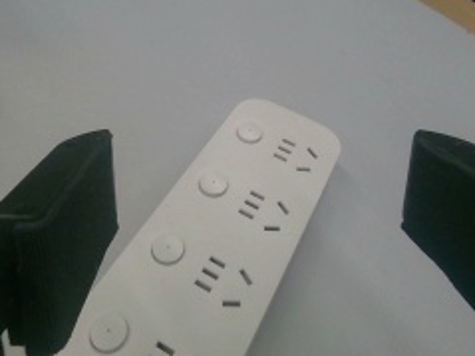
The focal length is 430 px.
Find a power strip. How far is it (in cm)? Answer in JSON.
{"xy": [209, 239], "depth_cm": 20.4}
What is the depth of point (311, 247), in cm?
24.3
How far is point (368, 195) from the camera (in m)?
0.271
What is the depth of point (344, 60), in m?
0.366
